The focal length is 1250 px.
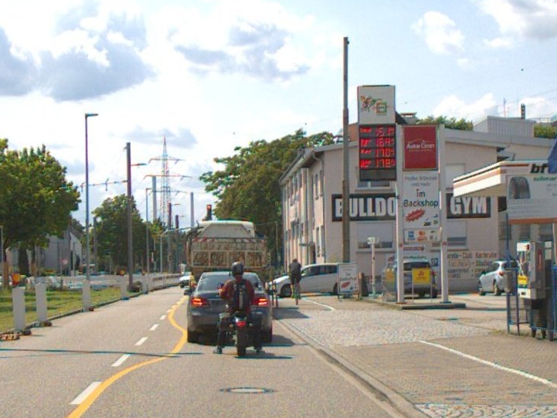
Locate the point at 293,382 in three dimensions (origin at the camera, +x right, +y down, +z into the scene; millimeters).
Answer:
(210, 2269, 17025)

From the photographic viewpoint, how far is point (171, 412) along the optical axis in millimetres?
13254

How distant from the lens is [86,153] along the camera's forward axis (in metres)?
59.6

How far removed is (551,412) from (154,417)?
13.3ft

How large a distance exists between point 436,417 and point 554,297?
38.0 feet

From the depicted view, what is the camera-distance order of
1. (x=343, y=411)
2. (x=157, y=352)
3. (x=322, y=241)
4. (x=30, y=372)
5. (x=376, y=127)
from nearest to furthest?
(x=343, y=411)
(x=30, y=372)
(x=157, y=352)
(x=376, y=127)
(x=322, y=241)

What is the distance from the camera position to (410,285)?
174ft

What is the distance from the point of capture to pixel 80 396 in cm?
1491

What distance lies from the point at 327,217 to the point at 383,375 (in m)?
50.7

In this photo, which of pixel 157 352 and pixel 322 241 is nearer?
pixel 157 352

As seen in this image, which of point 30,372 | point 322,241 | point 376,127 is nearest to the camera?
point 30,372

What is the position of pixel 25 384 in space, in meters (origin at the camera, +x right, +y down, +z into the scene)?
(-3.52, 2.33, 17.22)

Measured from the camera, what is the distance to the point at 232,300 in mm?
22907

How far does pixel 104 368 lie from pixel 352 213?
49.1 m

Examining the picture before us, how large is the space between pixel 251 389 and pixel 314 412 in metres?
2.68

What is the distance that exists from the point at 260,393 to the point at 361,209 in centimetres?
5286

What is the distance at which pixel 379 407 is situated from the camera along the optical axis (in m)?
13.9

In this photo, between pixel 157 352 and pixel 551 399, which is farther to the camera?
pixel 157 352

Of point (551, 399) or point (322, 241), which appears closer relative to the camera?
point (551, 399)

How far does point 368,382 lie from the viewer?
16.9m

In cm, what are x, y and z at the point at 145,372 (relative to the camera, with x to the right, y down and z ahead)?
(-203, 238, 1890)

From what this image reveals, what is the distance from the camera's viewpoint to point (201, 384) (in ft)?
54.7

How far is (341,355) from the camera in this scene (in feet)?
71.2
